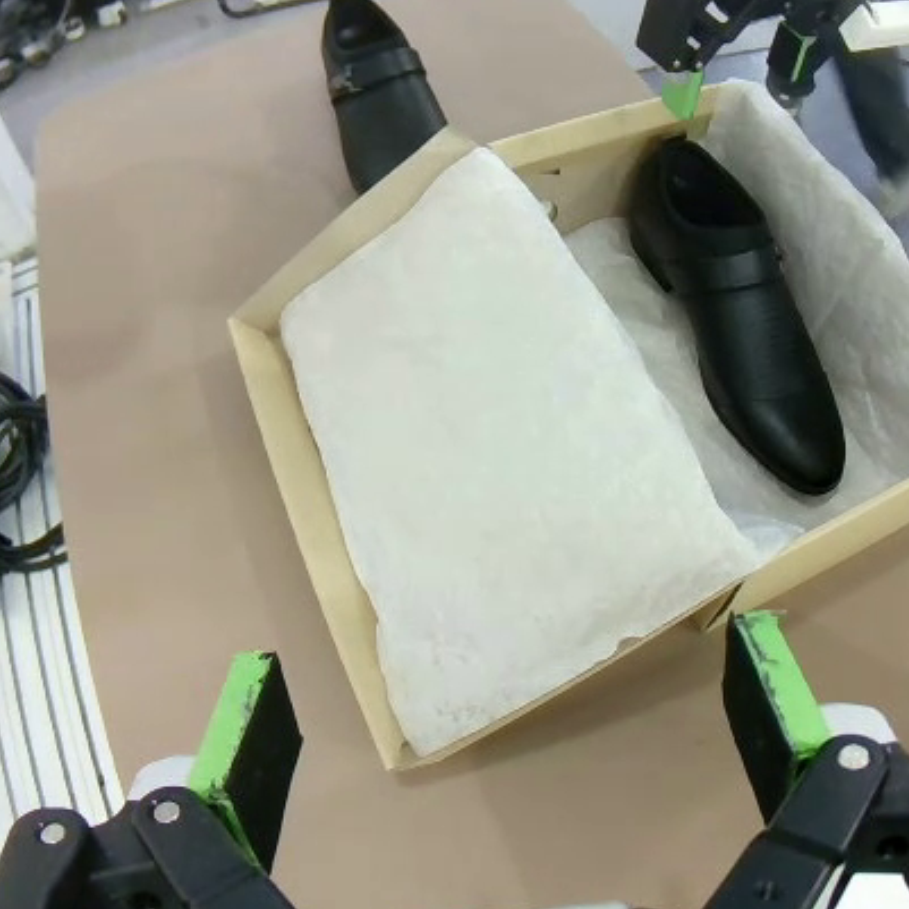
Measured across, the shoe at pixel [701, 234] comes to 7.2 centimetres.
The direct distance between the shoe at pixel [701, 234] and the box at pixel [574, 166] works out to 10.8 centimetres.
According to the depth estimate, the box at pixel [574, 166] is 57.0 centimetres from the camera.
